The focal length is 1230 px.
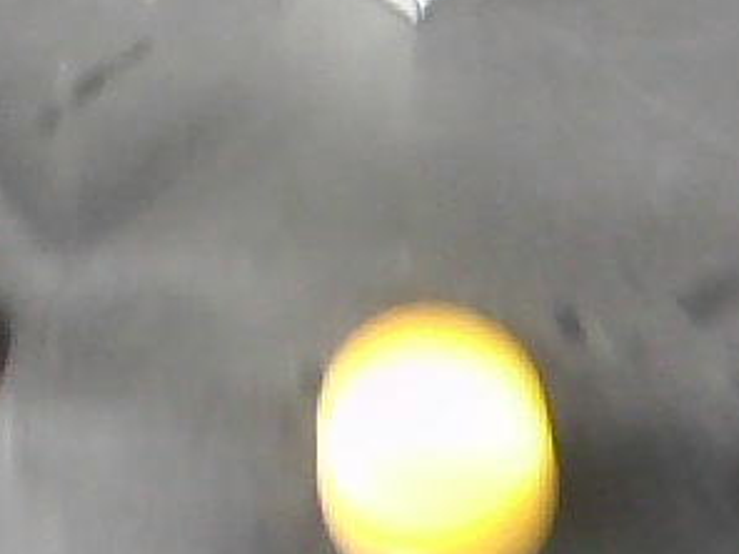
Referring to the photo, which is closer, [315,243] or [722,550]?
[722,550]

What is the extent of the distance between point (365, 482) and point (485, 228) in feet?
0.36

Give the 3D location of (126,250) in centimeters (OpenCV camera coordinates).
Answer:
(-6.0, -0.6, 30.6)

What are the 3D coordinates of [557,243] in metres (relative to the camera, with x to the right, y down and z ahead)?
(0.045, -0.008, 0.297)

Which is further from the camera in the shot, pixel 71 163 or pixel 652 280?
pixel 71 163

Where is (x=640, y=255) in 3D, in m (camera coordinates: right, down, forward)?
(0.064, -0.005, 0.295)

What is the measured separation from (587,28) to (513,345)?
0.09m

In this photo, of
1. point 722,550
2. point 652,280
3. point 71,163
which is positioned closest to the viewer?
point 722,550

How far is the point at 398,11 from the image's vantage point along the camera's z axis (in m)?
0.33

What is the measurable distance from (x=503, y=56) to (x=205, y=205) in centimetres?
8.4

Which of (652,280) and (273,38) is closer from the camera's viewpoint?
(652,280)

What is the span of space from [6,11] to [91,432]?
12.2 centimetres

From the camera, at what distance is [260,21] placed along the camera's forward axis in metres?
0.33

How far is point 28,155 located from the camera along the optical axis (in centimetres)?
31.8

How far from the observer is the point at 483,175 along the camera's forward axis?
30.6 centimetres

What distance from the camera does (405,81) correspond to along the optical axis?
0.32 m

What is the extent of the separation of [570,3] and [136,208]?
122 millimetres

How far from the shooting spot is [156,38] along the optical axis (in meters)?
0.33

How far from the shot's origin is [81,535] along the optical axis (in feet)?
0.92

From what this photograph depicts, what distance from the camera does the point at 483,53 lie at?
1.046 feet

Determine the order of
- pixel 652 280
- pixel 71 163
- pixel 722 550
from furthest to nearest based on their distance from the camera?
pixel 71 163 > pixel 652 280 > pixel 722 550

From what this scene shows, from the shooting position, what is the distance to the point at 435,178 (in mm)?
307

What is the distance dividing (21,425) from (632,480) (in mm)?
142
